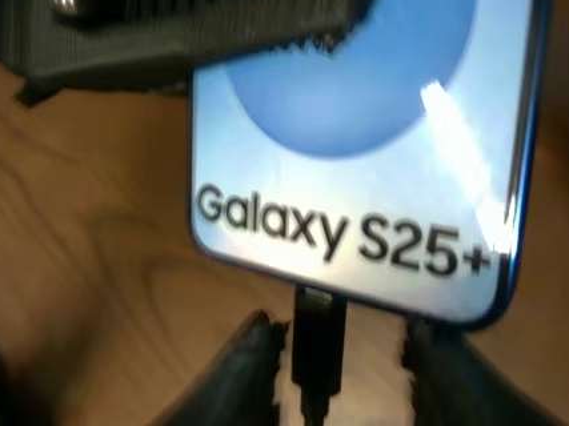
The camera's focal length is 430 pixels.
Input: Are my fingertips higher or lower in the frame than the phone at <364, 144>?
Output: Lower.
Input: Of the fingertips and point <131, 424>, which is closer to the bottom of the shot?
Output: Point <131, 424>.
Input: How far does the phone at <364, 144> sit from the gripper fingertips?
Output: About 4.6 cm.
